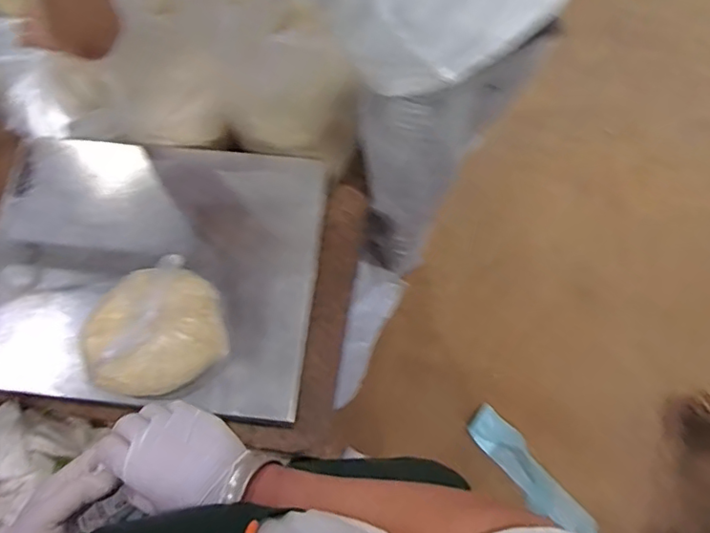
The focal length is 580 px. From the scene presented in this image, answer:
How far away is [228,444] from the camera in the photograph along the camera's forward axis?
0.465m

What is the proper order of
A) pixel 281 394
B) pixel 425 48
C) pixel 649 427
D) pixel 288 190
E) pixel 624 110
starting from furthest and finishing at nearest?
pixel 624 110 → pixel 649 427 → pixel 288 190 → pixel 281 394 → pixel 425 48

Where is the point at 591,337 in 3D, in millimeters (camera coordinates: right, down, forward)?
(622, 187, 1541)

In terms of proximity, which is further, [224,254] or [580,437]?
[580,437]

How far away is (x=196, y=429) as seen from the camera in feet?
1.518

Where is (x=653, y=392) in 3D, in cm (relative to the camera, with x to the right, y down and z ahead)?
(74.4, 31.3, 146.1)

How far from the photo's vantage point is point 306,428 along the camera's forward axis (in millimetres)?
900

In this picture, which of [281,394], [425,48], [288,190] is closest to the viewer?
[425,48]

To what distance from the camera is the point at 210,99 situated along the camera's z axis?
89.7cm

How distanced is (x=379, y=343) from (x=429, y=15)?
1.038 meters

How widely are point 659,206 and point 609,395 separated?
0.552m

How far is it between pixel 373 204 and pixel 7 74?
0.684m

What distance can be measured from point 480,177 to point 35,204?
3.511 ft

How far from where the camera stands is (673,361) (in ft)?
4.812

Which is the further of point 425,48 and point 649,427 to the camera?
point 649,427

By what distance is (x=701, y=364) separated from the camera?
144.2 centimetres

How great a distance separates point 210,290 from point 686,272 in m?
1.282

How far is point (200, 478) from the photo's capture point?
0.438m

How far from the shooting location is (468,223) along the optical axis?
1576mm

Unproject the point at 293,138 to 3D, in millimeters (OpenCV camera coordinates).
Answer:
(-96, -200, 909)

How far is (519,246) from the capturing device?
1.585 meters

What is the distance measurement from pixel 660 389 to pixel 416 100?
1136 mm

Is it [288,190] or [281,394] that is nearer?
[281,394]
